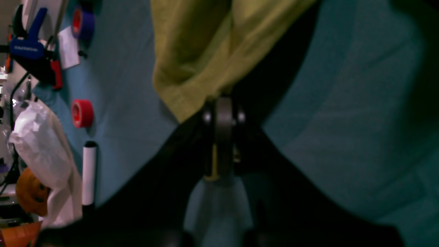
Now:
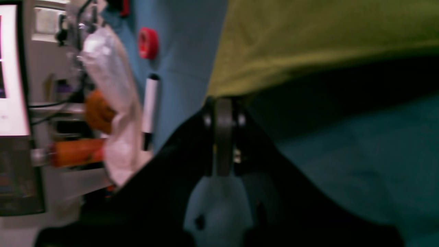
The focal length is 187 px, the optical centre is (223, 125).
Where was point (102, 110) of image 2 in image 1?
[34, 190]
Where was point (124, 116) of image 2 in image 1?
[59, 191]
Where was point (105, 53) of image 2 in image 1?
[34, 129]
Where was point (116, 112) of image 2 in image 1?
[50, 189]
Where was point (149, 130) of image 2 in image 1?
[88, 202]
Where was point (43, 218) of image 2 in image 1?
out of view
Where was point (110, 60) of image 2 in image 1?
[40, 135]
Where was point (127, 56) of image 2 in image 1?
[62, 126]
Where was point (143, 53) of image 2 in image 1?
[77, 122]
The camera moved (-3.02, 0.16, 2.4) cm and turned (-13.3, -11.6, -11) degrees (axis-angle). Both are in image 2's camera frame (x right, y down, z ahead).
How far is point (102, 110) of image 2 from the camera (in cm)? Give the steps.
Same point in image 1: (34, 190)
Lens distortion: small
Corrected for the turn = (34, 190) rotated by (13.3, 11.6, 11) degrees = (99, 111)
Parallax in x = 99 - 102 = -3 px, too small to triangulate
Estimated depth ~ 39.2 cm
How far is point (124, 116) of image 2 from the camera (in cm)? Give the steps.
Same point in image 1: (59, 191)
Lens distortion: small
Corrected for the turn = (59, 191) rotated by (13.3, 11.6, 11) degrees = (116, 116)
Parallax in x = 116 - 124 = -8 px, too small to triangulate
Estimated depth ~ 39.4 cm
